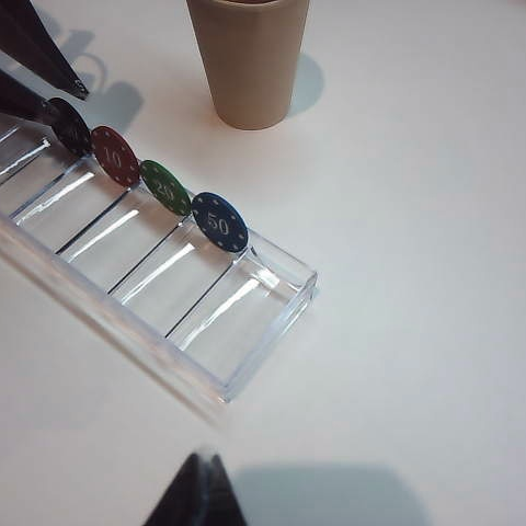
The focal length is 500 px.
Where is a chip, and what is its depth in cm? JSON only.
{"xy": [216, 216], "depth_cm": 26.4}
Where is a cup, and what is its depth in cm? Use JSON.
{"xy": [248, 38], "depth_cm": 26.6}
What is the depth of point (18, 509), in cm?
22.0
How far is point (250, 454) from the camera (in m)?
0.23
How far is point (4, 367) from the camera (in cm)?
25.3
